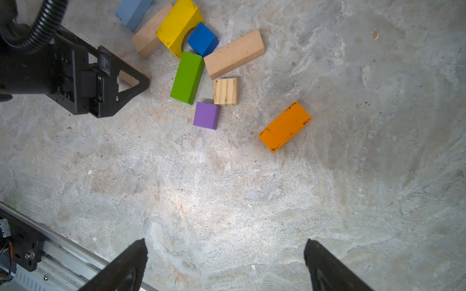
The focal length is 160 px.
(1) in this photo, which way does the yellow arch block at 183,18 have to slide to end up at the orange bar: right or left?
Solution: Right.
(2) Say right or left: where is the dark-blue cube at 203,40 relative to the gripper jaws in the photo?
Solution: Left.
(3) Would the fingertips end up beyond the yellow arch block at 183,18 if the gripper moved forward exactly 20 in?
Solution: Yep.
(4) With respect to the picture, does the yellow arch block at 183,18 head down or up to reach the orange bar?
Solution: Down.
(5) If the robot picked up the orange bar, which way would it have to carry it in the image to reach the dark-blue cube at 203,40, down or up?
Solution: Up.
